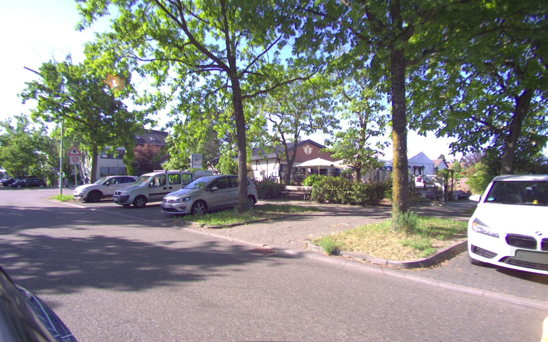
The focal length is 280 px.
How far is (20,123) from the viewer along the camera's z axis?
4298 cm

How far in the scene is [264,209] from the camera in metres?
12.3

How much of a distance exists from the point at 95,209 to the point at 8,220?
3926 millimetres

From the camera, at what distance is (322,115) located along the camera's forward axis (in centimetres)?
1901

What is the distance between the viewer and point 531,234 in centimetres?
402

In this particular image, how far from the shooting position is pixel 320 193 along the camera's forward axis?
14464 mm

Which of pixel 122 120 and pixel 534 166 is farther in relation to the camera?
pixel 122 120

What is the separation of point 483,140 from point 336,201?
875cm

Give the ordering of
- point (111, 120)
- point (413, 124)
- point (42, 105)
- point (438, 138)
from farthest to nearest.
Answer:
point (111, 120)
point (42, 105)
point (438, 138)
point (413, 124)

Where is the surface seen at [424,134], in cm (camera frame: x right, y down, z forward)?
(785, -173, 1441)

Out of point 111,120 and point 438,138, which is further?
point 111,120

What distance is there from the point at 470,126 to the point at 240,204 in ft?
38.9

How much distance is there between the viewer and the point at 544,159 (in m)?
10.9

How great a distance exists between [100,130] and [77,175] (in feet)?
109

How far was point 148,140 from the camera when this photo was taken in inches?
2014

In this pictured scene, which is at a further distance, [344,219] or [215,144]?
[215,144]

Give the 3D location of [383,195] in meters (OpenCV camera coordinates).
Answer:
(5.52, 1.20, 13.85)

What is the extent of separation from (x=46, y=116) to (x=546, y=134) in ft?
95.2

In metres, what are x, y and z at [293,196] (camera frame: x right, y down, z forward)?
(1.53, 1.64, 18.09)

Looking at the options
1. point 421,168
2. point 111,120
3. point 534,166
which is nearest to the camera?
point 534,166

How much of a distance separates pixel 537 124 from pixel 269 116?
12585mm

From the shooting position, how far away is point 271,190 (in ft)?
55.1

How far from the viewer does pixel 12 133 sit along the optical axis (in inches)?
1666
